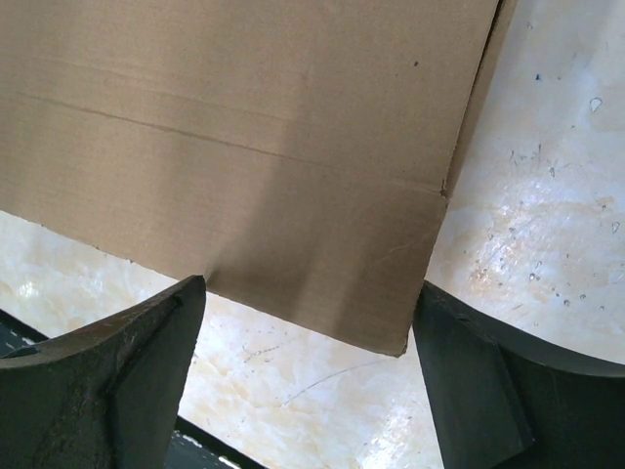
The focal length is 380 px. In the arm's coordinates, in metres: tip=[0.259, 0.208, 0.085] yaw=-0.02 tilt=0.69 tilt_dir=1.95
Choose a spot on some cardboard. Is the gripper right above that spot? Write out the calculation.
Cardboard: at (259, 146)
Spot straight below the gripper: (302, 289)
Offset right in the picture ≈ -0.015 m
Offset up in the picture ≈ 0.054 m
Picture right, in the arm's axes = (cos(yaw), sin(yaw)) = (cos(-0.02), sin(-0.02)) = (1.000, -0.020)
Picture up, in the arm's axes = (-sin(yaw), cos(yaw)) = (0.020, 1.000)
Move = offset right × picture right + offset up × picture up = -0.015 × (1.000, -0.020) + 0.054 × (0.020, 1.000) = (-0.014, 0.054) m
Goal = tip + move = (0.259, 0.208) + (-0.014, 0.054) = (0.245, 0.262) m
Length of the move = √((-0.014)² + 0.054²) = 0.056 m
Lined up (within 0.02 m)? 0.056 ≥ 0.02, so no
